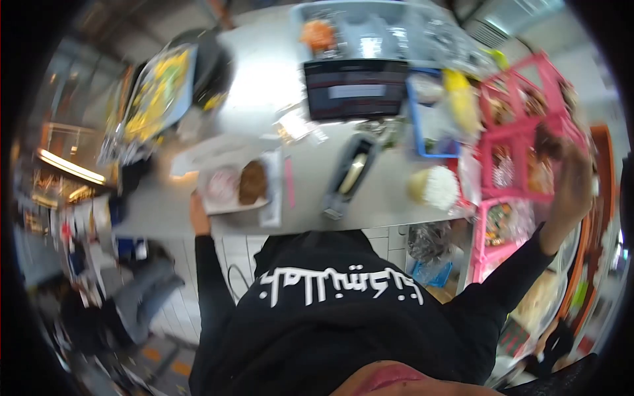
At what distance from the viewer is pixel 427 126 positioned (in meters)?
0.46

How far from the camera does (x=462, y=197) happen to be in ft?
1.60

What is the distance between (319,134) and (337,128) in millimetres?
49

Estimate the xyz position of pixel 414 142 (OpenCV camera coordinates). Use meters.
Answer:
(0.244, -0.166, 0.498)

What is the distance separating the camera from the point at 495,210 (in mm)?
489

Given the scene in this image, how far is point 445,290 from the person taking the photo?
1192 millimetres

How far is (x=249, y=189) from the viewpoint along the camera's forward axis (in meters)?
0.49

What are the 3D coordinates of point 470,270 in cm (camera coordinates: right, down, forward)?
(51.5, 23.5, 55.2)

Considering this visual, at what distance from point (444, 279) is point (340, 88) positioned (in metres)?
1.38

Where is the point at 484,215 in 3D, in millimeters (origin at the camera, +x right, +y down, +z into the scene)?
(490, 37, 481)

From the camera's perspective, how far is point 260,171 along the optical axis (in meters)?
0.49

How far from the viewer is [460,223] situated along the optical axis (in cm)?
109.9

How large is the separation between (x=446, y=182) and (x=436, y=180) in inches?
1.10

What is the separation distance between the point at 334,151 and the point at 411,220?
513 millimetres

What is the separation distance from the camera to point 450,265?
3.902 ft

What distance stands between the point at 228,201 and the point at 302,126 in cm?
26.9

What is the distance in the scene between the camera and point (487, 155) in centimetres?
47.1

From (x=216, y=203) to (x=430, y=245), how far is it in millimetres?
1163
